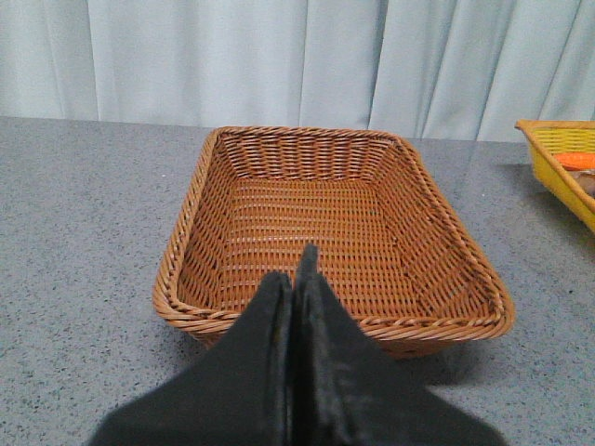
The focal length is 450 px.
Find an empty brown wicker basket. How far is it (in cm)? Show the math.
Position in the image: (191, 228)
Opposite edges: (174, 229), (481, 250)
Apparent span = √((481 - 174)² + (250 - 229)²) = 308 px
Physical span ≈ 24.2 cm
Distance from the camera = focal length · physical span / apparent span = 450 · 24.2 / 308 = 35.4 cm
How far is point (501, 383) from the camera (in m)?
0.334
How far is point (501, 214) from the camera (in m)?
0.553
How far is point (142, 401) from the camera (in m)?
0.062
